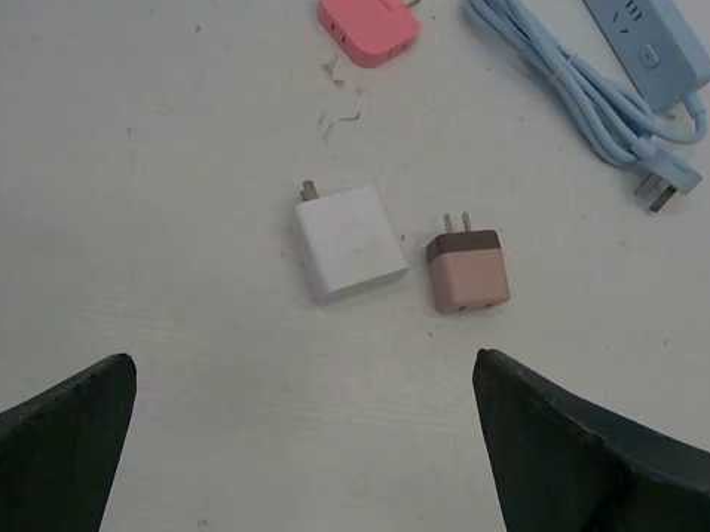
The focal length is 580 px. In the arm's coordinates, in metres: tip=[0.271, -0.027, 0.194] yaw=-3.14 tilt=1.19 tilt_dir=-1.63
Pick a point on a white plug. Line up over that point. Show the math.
White plug: at (352, 254)
Going straight down, the gripper lands at: (266, 417)
Offset right in the image ≈ 0.043 m
Offset up in the image ≈ 0.087 m
Image right, in the arm's axes = (cos(yaw), sin(yaw)) = (cos(-3.14), sin(-3.14)) = (-1.000, -0.002)
Image up, in the arm's axes = (-sin(yaw), cos(yaw)) = (0.002, -1.000)
Move = offset right × image right + offset up × image up = 0.043 × (-1.000, -0.002) + 0.087 × (0.002, -1.000) = (-0.043, -0.087) m
New position = tip + move = (0.271, -0.027) + (-0.043, -0.087) = (0.228, -0.114) m
Distance to move = √((-0.043)² + (-0.087)²) = 0.097 m
Lined up before the move (within 0.02 m)? 0.097 ≥ 0.02, so no
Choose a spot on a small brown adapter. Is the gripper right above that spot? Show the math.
Small brown adapter: at (465, 259)
Going straight down, the gripper lands at: (266, 417)
Offset right in the image ≈ 0.112 m
Offset up in the image ≈ 0.091 m
Image right, in the arm's axes = (cos(yaw), sin(yaw)) = (cos(-3.14), sin(-3.14)) = (-1.000, -0.002)
Image up, in the arm's axes = (-sin(yaw), cos(yaw)) = (0.002, -1.000)
Move = offset right × image right + offset up × image up = 0.112 × (-1.000, -0.002) + 0.091 × (0.002, -1.000) = (-0.112, -0.091) m
New position = tip + move = (0.271, -0.027) + (-0.112, -0.091) = (0.159, -0.118) m
Distance to move = √((-0.112)² + (-0.091)²) = 0.144 m
Lined up (within 0.02 m)? 0.144 ≥ 0.02, so no
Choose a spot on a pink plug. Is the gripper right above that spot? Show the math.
Pink plug: at (366, 17)
Going straight down, the gripper lands at: (266, 417)
Offset right in the image ≈ 0.056 m
Offset up in the image ≈ 0.271 m
Image right, in the arm's axes = (cos(yaw), sin(yaw)) = (cos(-3.14), sin(-3.14)) = (-1.000, -0.002)
Image up, in the arm's axes = (-sin(yaw), cos(yaw)) = (0.002, -1.000)
Move = offset right × image right + offset up × image up = 0.056 × (-1.000, -0.002) + 0.271 × (0.002, -1.000) = (-0.055, -0.271) m
New position = tip + move = (0.271, -0.027) + (-0.055, -0.271) = (0.216, -0.298) m
Distance to move = √((-0.055)² + (-0.271)²) = 0.277 m
Lined up (within 0.02 m)? 0.277 ≥ 0.02, so no
